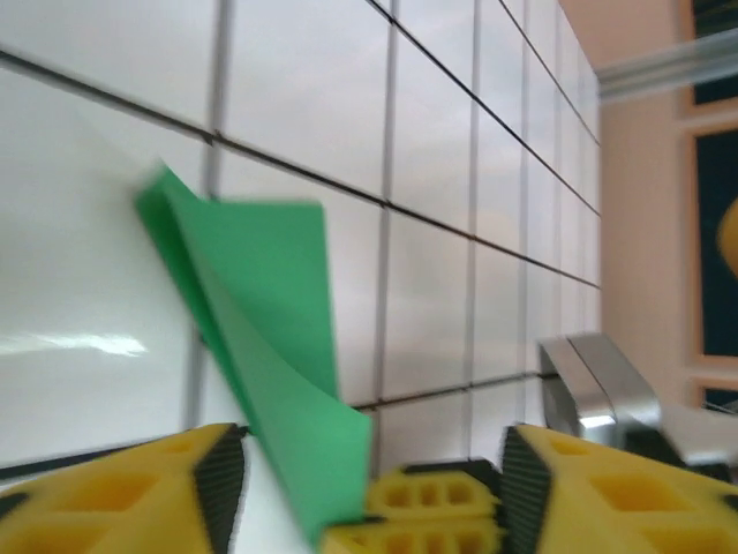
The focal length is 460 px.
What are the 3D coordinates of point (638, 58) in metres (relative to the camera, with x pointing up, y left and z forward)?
(0.317, -0.389, 0.647)

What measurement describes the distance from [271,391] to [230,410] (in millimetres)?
21

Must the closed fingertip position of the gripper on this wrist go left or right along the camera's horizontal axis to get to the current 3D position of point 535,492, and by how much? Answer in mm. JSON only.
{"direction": "right", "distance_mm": 27}

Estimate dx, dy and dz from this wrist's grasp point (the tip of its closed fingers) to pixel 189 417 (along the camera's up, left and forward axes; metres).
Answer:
(-0.010, 0.058, 0.052)

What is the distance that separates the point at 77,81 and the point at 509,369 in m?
0.327

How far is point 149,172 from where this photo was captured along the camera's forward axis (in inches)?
5.41

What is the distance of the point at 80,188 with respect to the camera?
12.2cm

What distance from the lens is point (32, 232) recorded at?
11.4 cm

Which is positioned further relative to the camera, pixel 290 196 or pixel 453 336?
pixel 453 336

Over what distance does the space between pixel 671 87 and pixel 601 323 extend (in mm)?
357

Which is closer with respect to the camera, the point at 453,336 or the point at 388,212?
the point at 388,212

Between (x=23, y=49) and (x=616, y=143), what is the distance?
757 mm

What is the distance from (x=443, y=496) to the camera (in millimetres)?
173

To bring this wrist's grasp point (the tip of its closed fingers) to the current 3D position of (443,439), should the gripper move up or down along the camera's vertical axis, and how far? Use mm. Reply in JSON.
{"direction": "down", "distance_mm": 62}

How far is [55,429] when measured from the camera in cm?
11.6

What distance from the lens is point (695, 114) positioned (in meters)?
0.640

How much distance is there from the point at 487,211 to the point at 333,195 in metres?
0.164

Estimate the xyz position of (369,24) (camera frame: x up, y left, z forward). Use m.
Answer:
(0.126, -0.001, 0.225)

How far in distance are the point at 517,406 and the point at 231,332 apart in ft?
0.949

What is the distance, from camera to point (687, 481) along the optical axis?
2.62 inches

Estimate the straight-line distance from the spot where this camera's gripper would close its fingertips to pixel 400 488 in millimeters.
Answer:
101

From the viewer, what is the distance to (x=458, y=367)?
0.954 ft

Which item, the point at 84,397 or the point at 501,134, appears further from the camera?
the point at 501,134

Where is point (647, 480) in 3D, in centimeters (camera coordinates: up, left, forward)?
(-3.1, -4.3, 6.9)

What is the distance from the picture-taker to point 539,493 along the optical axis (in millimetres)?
76

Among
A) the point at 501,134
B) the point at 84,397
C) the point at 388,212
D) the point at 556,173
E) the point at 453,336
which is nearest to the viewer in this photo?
the point at 84,397

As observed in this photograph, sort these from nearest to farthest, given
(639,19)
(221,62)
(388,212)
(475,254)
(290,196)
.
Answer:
(221,62) → (290,196) → (388,212) → (475,254) → (639,19)
